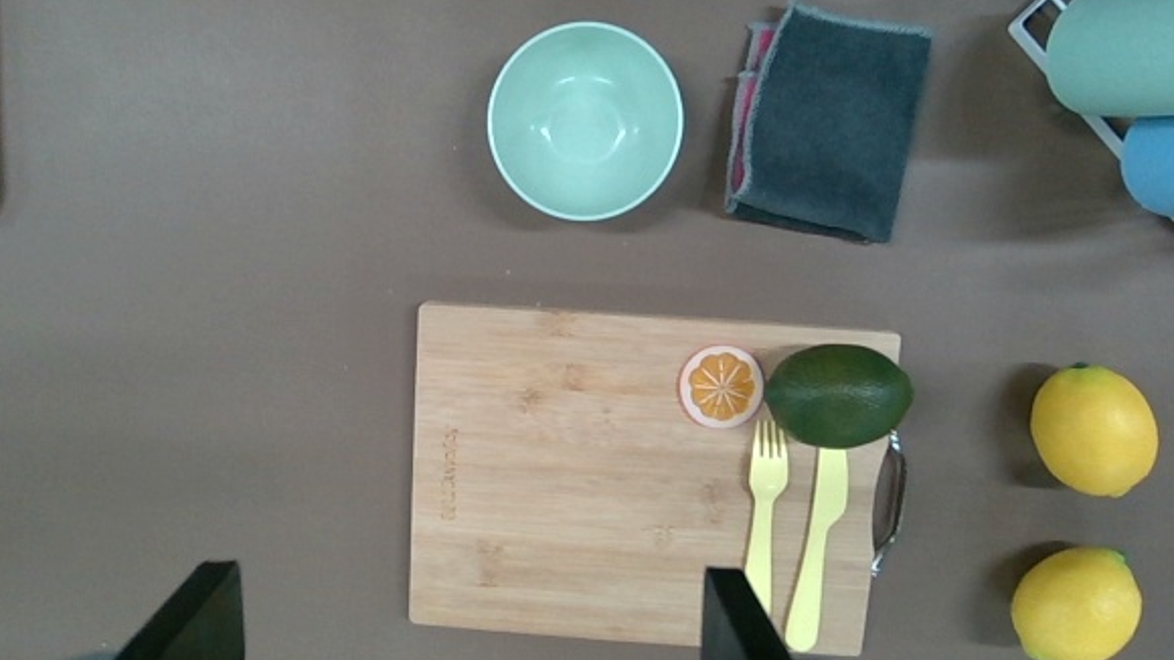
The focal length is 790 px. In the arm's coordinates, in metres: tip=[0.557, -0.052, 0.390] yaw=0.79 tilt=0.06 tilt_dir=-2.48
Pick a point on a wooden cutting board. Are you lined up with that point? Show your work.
Wooden cutting board: pixel (648, 470)
Going straight down, the gripper lands at: (545, 328)
Gap right in the picture ≈ 0.071 m
Gap up in the picture ≈ -0.100 m
Picture right, in the arm's axes = (cos(yaw), sin(yaw)) = (cos(0.79), sin(0.79)) = (0.704, 0.710)
Picture up, in the arm's axes = (-sin(yaw), cos(yaw)) = (-0.710, 0.704)
Move = gap right * picture right + gap up * picture up = 0.071 * (0.704, 0.710) + (-0.100) * (-0.710, 0.704) = (0.121, -0.020) m
Goal = tip + move = (0.557, -0.052) + (0.121, -0.020) = (0.678, -0.072) m
Length of the move = sqrt(0.121^2 + (-0.020)^2) = 0.123 m
Lined up (within 0.02 m)? 0.123 >= 0.02, so no
